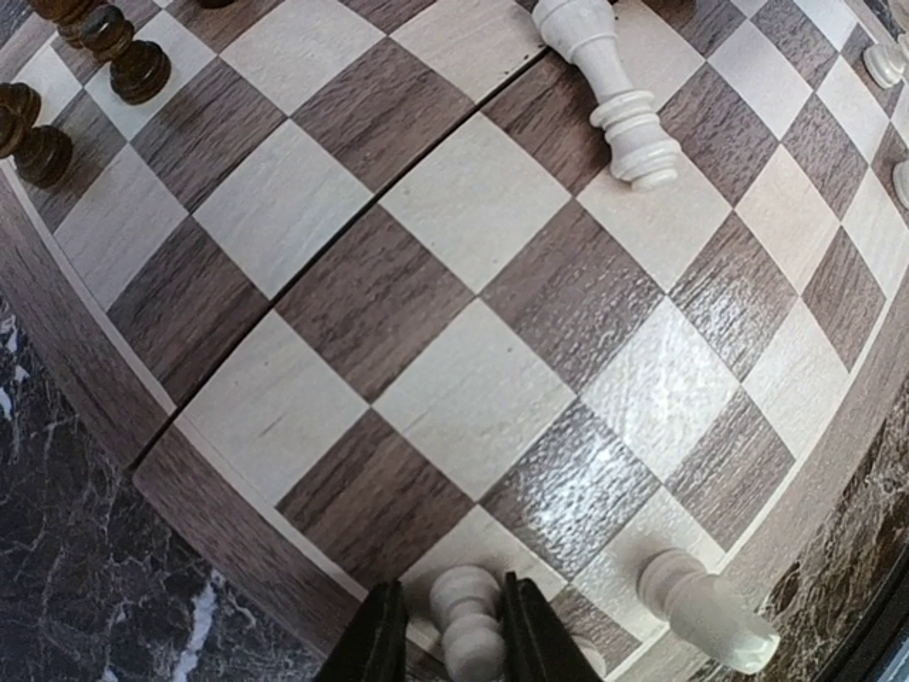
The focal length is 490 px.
How far apart are the jaw tips and the white pawn? Use centimeters.
Answer: 0.8cm.
